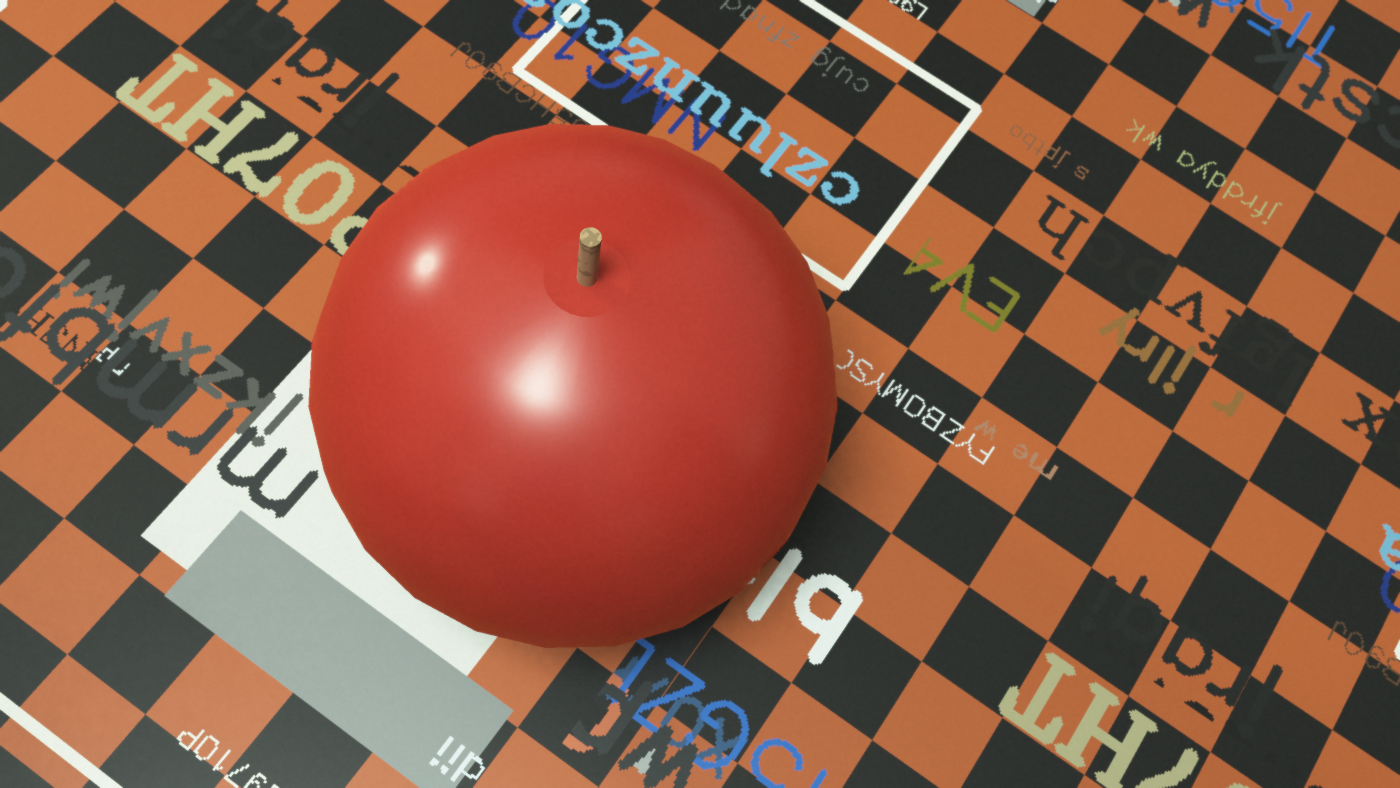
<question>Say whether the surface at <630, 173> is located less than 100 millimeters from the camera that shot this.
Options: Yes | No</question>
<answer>No</answer>
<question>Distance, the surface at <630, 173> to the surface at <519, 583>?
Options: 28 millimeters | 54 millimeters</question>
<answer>54 millimeters</answer>
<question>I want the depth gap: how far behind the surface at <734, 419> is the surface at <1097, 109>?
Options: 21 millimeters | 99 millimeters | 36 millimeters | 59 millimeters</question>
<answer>99 millimeters</answer>
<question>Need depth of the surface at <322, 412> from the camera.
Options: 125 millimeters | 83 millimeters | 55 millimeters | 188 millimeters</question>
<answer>188 millimeters</answer>
